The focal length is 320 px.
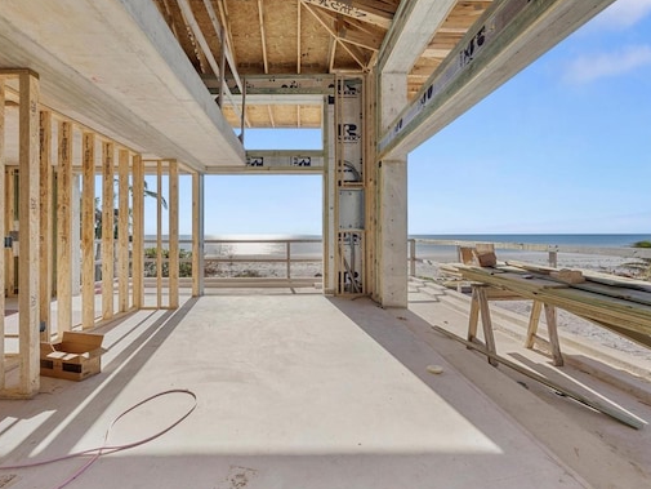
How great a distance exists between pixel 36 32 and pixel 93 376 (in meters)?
2.53

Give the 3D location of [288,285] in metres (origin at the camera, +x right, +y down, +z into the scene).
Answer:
(-0.95, 1.01, 7.92)

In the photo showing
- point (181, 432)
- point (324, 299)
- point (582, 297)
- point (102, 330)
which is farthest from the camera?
point (324, 299)

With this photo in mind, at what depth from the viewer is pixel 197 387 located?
8.01 ft

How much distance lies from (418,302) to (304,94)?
446cm

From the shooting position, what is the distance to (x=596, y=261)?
2626 centimetres

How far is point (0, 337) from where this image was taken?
88.9 inches

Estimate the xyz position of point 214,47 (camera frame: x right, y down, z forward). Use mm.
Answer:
(-2091, -3681, 5978)

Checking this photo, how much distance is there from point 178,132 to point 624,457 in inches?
198

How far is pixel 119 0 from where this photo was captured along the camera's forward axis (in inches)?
69.2

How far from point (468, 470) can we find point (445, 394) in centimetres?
80

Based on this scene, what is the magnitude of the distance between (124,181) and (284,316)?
118 inches

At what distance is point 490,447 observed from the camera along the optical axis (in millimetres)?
1809

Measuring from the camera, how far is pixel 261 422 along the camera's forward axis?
6.53 feet

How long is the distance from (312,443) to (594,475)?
1404 mm

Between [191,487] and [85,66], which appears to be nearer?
[191,487]

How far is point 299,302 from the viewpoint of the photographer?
557 cm

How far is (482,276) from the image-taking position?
3.55 metres

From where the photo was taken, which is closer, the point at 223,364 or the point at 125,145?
the point at 223,364

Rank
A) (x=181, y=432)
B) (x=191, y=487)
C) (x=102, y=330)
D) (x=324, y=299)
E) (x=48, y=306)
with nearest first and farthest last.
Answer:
(x=191, y=487), (x=181, y=432), (x=48, y=306), (x=102, y=330), (x=324, y=299)

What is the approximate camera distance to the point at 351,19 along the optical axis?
5.20 metres

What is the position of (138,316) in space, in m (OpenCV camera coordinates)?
(-2.75, 1.06, 4.63)

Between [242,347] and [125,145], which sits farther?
[125,145]
